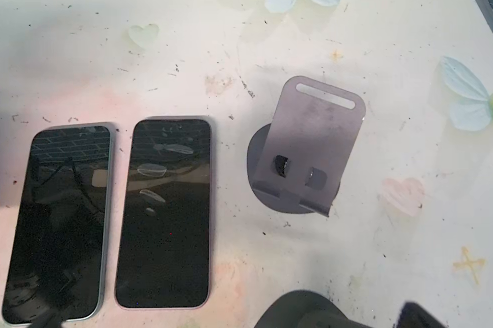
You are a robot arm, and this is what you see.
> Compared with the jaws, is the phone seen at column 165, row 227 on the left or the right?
The phone seen at column 165, row 227? left.
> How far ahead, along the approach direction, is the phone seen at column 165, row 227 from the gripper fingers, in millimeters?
The phone seen at column 165, row 227 is 148 millimeters ahead.
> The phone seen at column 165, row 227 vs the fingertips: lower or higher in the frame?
In the frame, the phone seen at column 165, row 227 appears higher than the fingertips.
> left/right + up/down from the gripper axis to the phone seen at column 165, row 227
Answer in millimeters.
It's 45 millimeters to the left and 101 millimeters down.
